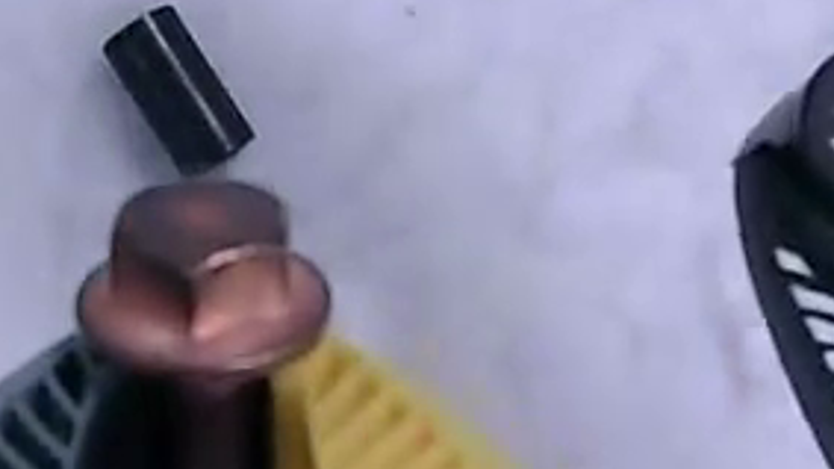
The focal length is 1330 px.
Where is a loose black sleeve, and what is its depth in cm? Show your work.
Position in the image: (181, 89)
Endpoints: (131, 21), (224, 165)
Size in the image = sqrt((224 - 131)^2 + (165 - 21)^2) = 171 px
Real size ≈ 3.5 cm
Depth = focal length * real size / size in the image = 1330 * 3.5 / 171 = 27.2 cm
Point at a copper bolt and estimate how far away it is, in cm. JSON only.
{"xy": [207, 449], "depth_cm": 11.3}
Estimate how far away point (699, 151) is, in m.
0.290
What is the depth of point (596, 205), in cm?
28.9
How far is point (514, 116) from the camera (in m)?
0.289
